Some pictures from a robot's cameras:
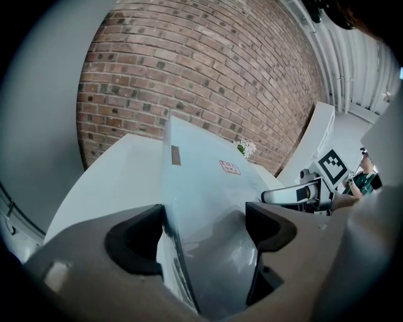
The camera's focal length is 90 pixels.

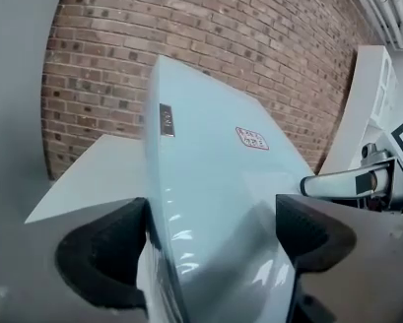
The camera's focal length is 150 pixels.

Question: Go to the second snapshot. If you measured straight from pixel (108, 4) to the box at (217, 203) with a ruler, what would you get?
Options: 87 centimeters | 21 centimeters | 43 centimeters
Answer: 87 centimeters

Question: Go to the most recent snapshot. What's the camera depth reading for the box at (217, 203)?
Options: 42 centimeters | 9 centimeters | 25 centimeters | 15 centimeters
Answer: 9 centimeters

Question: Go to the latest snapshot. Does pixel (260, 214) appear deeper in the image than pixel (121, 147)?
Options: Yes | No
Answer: No

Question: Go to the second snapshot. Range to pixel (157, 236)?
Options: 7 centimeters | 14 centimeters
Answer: 7 centimeters

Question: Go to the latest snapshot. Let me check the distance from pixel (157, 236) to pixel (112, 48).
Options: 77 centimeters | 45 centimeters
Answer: 77 centimeters

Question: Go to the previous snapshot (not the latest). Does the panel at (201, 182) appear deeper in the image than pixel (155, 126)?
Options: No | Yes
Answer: No

